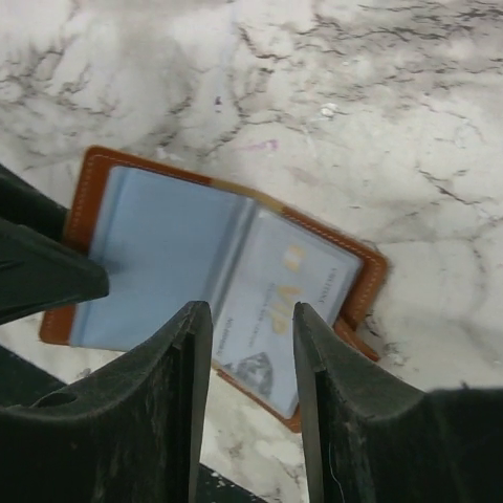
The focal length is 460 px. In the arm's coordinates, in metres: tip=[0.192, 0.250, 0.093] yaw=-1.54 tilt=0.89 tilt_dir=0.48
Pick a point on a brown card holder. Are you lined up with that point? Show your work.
Brown card holder: pixel (92, 194)
Spot straight below the gripper: (327, 280)
Error right in the image ≈ -0.087 m
Error up in the image ≈ 0.040 m
Image right, in the arm's axes = (cos(yaw), sin(yaw)) = (cos(-1.54), sin(-1.54)) = (0.031, -1.000)
Image up, in the arm's axes = (-sin(yaw), cos(yaw)) = (1.000, 0.031)
Move = error right × image right + error up × image up = -0.087 × (0.031, -1.000) + 0.040 × (1.000, 0.031) = (0.037, 0.088) m
Target = tip + move = (0.192, 0.250) + (0.037, 0.088) = (0.229, 0.338) m
Length of the move = √(0.037² + 0.088²) = 0.095 m
Lined up (within 0.02 m)? 0.095 ≥ 0.02, so no
